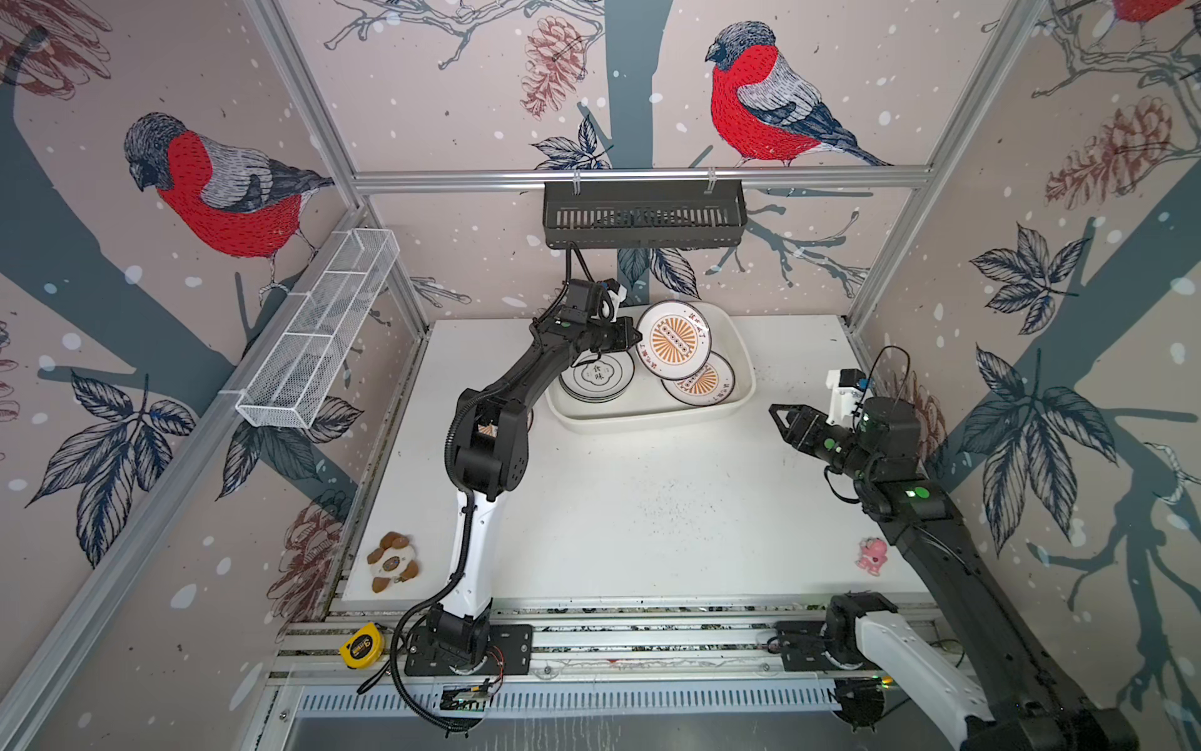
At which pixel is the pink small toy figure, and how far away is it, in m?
(874, 550), 0.833 m
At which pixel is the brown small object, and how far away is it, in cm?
(394, 561), 81.6 cm
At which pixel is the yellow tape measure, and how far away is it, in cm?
(363, 648), 73.6 cm
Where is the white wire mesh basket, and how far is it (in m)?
(288, 387), 0.716 m
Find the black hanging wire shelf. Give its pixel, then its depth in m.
(613, 214), 1.080 m
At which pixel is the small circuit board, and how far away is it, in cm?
(473, 699), 72.1 cm
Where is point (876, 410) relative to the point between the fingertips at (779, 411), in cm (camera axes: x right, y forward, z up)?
5.5, -19.5, 2.2
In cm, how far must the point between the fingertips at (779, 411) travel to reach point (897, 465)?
22.2
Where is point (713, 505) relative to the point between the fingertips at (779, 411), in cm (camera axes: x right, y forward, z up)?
-8.4, 13.3, -20.3
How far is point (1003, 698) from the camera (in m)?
0.409
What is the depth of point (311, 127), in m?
0.845
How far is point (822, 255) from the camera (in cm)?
112.4
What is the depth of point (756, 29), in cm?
78.0
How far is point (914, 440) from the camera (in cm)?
56.4
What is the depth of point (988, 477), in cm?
82.1
